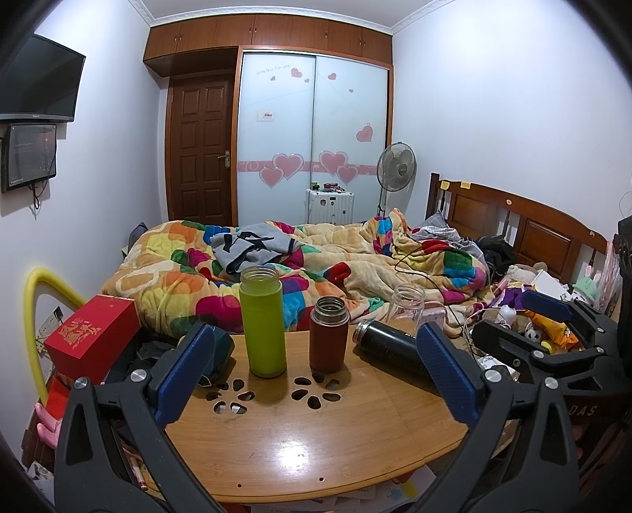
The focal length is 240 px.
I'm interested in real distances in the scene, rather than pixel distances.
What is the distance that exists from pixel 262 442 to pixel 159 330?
1.596 feet

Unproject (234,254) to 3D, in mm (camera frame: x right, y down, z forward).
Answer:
(-307, -3, 876)

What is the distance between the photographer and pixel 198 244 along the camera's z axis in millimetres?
1064

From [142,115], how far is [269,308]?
2602 mm

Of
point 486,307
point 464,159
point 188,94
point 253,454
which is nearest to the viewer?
point 253,454

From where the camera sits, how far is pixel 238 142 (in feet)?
6.49

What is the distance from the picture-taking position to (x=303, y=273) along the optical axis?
806mm

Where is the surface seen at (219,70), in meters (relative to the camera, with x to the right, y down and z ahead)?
(-1.111, -2.139, 2.023)

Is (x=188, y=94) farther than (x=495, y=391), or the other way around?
(x=188, y=94)

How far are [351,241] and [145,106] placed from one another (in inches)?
96.80

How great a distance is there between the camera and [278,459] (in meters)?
0.22

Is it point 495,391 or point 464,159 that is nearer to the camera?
point 495,391

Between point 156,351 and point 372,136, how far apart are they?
244.1 centimetres

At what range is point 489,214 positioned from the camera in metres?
1.19

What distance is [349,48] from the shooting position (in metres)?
1.77

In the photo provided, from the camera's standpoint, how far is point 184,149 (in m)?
2.32

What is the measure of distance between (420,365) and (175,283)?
0.64 m

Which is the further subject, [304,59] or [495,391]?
[304,59]

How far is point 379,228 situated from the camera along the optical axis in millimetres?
1182

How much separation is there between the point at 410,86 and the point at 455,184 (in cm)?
112.0

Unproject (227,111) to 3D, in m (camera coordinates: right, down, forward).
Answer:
(-1.005, -1.640, 2.272)

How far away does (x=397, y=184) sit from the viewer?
189.0 cm

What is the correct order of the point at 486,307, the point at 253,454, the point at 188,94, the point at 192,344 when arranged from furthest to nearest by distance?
the point at 188,94, the point at 486,307, the point at 253,454, the point at 192,344
